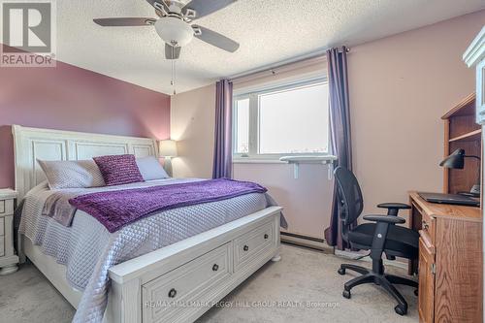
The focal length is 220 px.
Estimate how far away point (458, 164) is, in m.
1.444
